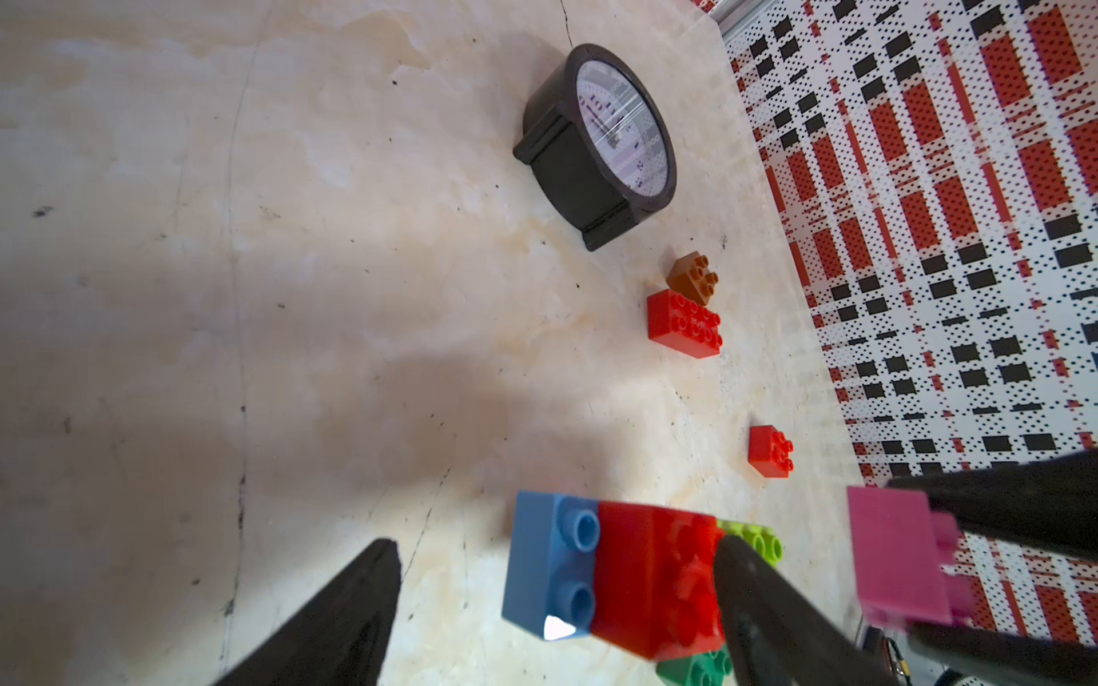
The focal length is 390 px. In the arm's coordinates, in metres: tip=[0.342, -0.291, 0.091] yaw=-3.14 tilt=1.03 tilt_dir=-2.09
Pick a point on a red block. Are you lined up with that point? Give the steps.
Red block: pixel (654, 570)
Going straight down, the gripper lands at: (539, 554)
Error right in the image ≈ 0.021 m
Error up in the image ≈ -0.003 m
Image right, in the arm's axes = (cos(yaw), sin(yaw)) = (cos(-3.14), sin(-3.14)) = (-1.000, -0.002)
Image up, in the arm's axes = (-sin(yaw), cos(yaw)) = (0.002, -1.000)
Move = error right × image right + error up × image up = 0.021 × (-1.000, -0.002) + (-0.003) × (0.002, -1.000) = (-0.021, 0.003) m
New position = tip + move = (0.342, -0.291) + (-0.021, 0.003) = (0.321, -0.288) m
Length of the move = √((-0.021)² + 0.003²) = 0.021 m
Lined up (within 0.02 m)? 0.021 ≥ 0.02, so no
